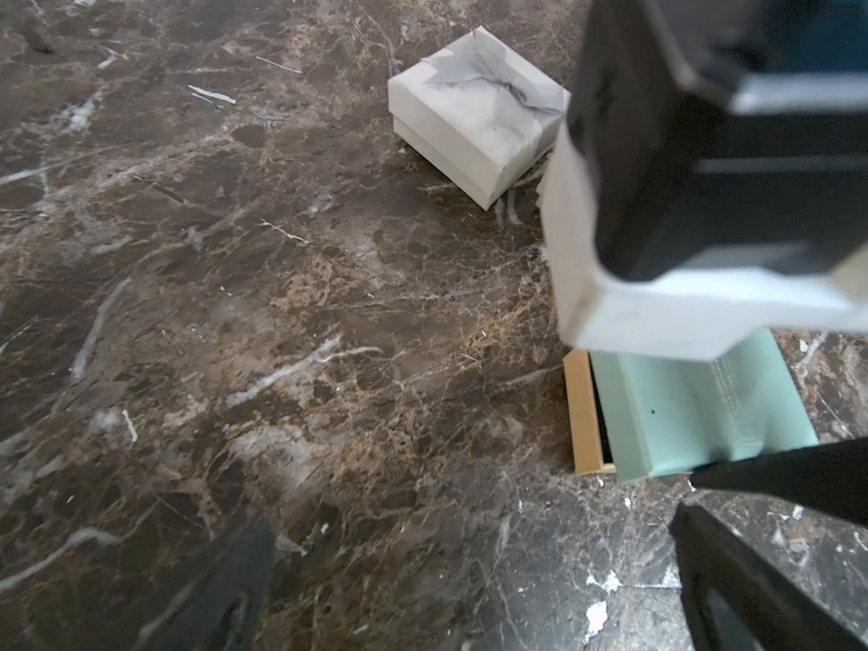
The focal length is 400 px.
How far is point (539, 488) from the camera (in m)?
0.164
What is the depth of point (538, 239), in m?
0.219
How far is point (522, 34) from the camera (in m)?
0.299
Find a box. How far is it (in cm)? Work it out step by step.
Pixel: (479, 106)
Opposite edges: (429, 160), (520, 56)
Size in the image = √((520 - 429)² + (160 - 56)²) = 138 px
Actual size ≈ 7.3 cm
Distance = focal length × actual size / size in the image = 400 × 7.3 / 138 = 21.2 cm
